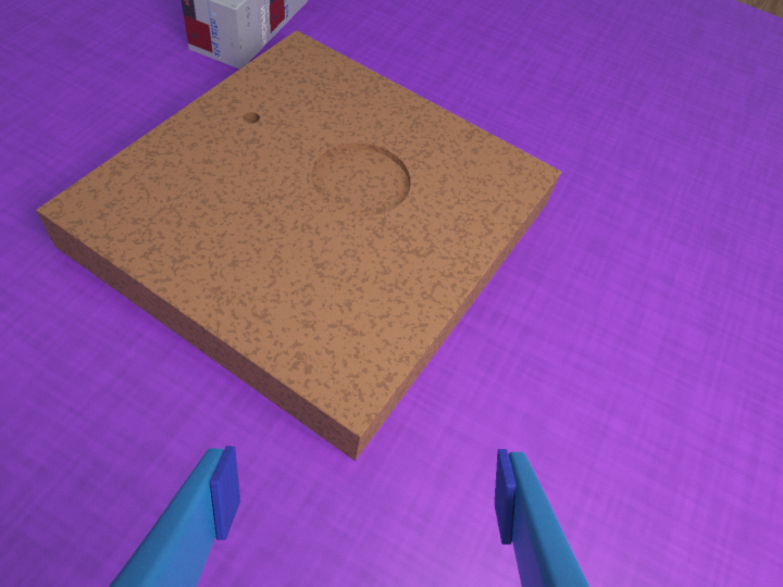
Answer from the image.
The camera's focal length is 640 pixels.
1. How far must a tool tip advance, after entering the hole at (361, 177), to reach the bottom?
About 0.2 inches.
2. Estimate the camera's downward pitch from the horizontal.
About 55°.
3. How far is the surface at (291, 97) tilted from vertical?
About 90°.
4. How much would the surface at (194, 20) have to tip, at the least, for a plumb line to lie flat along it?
About 0°.
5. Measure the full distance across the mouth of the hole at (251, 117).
About 0.4 inches.
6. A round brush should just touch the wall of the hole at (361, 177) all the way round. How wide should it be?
About 2.1 inches.
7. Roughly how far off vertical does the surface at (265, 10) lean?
About 0°.
